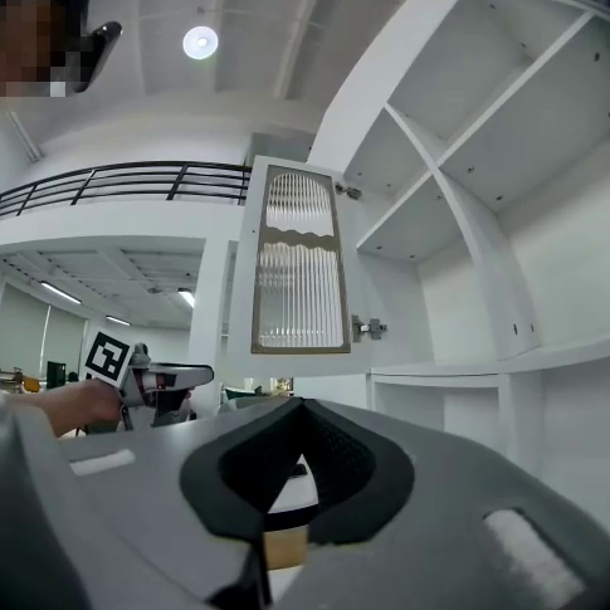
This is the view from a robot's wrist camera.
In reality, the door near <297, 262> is 30 cm wide.
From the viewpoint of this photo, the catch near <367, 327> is 42 cm away.
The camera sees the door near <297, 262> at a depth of 43 cm.
